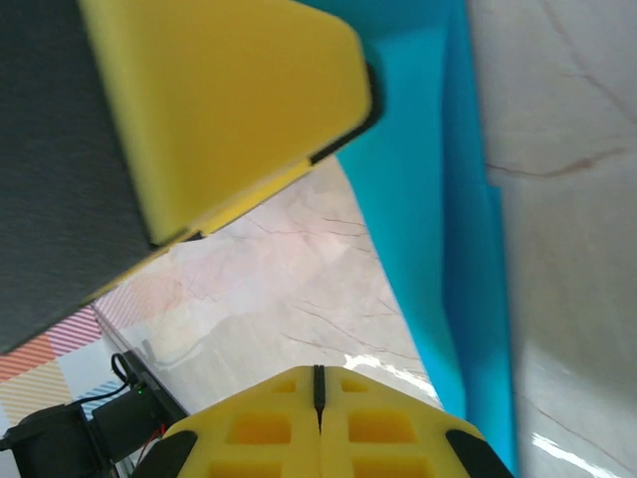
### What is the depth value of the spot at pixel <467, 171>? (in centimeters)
Close to 8.6 centimeters.

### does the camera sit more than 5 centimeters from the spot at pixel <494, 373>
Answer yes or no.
yes

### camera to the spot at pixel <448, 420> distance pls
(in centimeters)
6.5 centimeters, roughly.

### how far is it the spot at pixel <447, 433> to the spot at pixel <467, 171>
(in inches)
Close to 2.1 inches.

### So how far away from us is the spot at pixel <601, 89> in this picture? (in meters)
Depth: 0.066 meters.

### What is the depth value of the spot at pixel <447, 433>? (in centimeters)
The camera is 6.0 centimeters from the spot at pixel <447, 433>.

